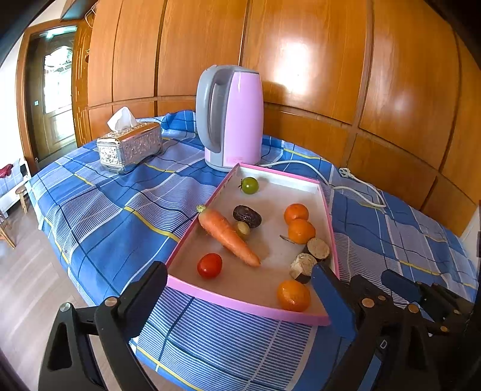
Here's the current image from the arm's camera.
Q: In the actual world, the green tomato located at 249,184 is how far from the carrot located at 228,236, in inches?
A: 5.4
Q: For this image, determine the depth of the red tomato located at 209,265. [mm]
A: 186
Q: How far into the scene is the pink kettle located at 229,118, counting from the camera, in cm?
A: 33.8
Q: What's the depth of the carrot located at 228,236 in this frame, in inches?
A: 8.6
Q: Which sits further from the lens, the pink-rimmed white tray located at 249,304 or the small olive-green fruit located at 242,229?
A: small olive-green fruit
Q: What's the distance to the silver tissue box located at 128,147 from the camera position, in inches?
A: 14.6
